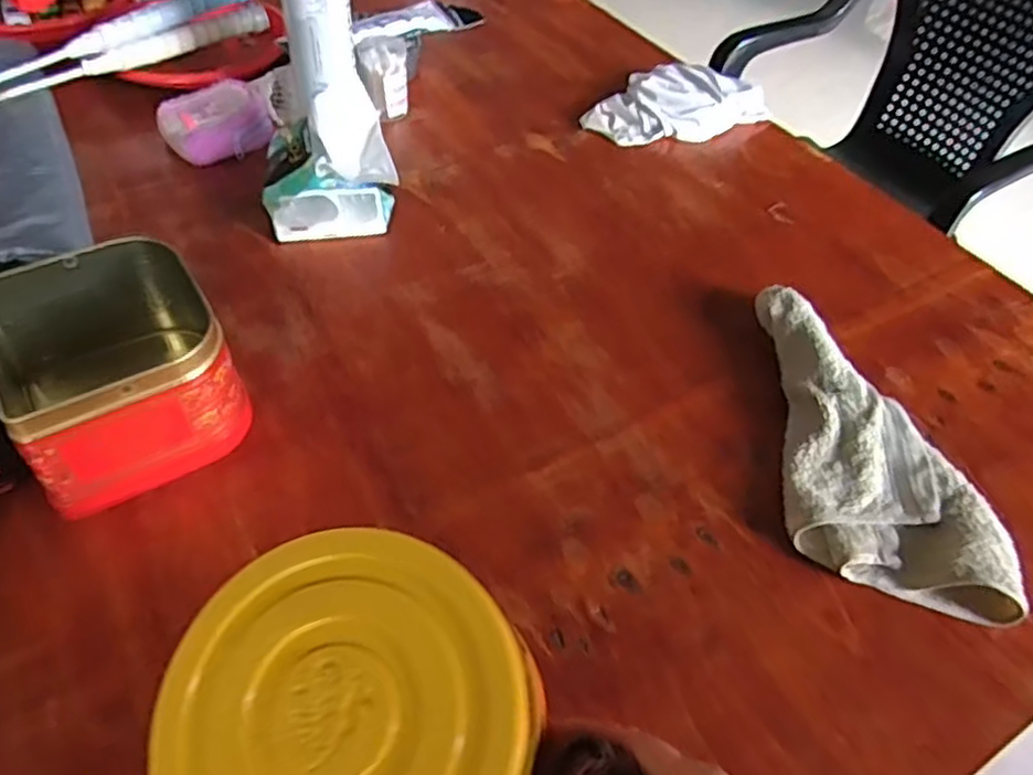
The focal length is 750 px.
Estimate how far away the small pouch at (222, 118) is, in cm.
79.2
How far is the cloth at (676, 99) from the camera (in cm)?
87.8
